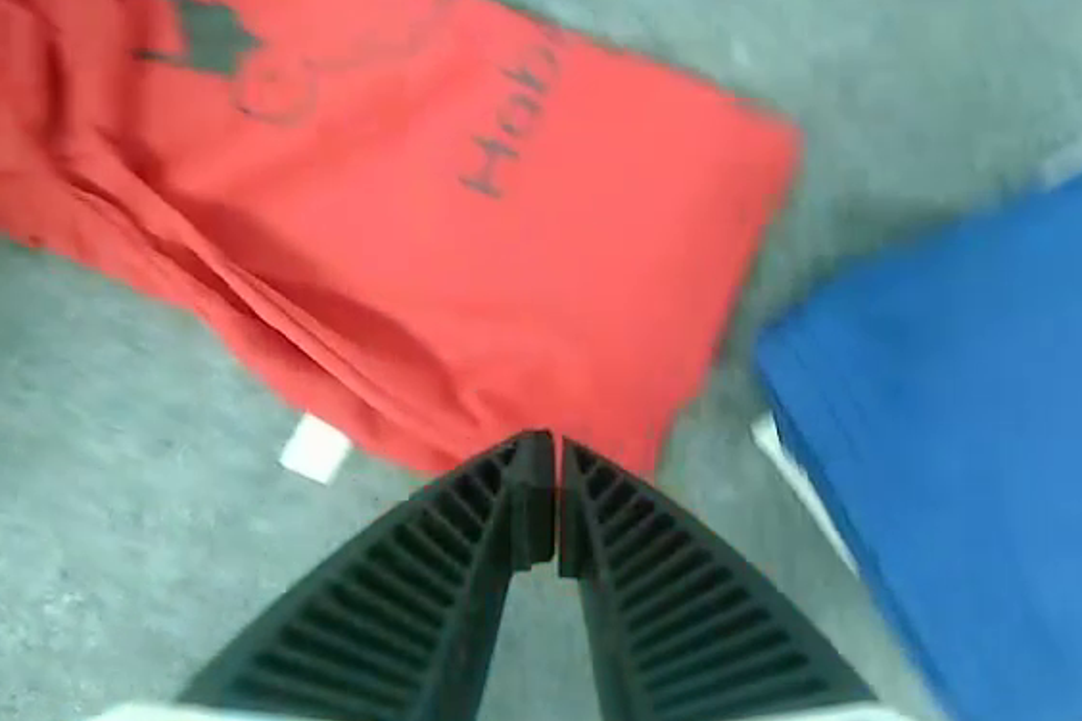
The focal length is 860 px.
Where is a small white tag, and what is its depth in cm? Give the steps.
Pixel: (317, 449)
Edges: (292, 437), (340, 465)
Apparent span = √((340 − 292)² + (465 − 437)²) = 56 px
Actual span ≈ 1.7 cm
Distance = focal length × actual span ÷ apparent span = 860 × 1.7 ÷ 56 = 26.1 cm
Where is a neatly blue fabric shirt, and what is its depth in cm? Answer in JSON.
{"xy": [987, 392], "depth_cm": 25.6}
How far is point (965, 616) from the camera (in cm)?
25.2
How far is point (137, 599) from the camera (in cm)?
26.4
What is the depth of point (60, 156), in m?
0.251
